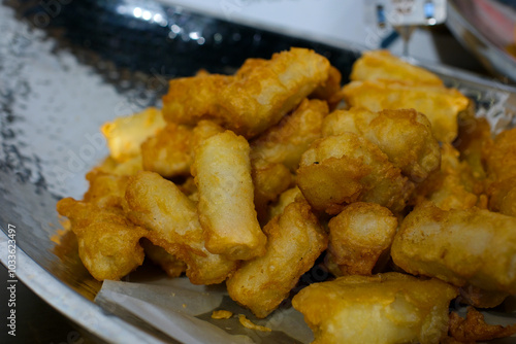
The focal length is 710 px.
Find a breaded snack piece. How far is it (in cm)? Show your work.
Pixel: (248, 93)
Opposite edges: (163, 113), (328, 72)
Size in pixels = √((328 − 163)² + (113 − 72)²) = 170 px
Physical size ≈ 7.0 cm
Distance = focal length × physical size ÷ size in pixels = 710 × 7.0 ÷ 170 = 29.2 cm
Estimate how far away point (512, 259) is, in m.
0.225
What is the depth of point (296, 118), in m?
0.296
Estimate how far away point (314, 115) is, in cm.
29.5
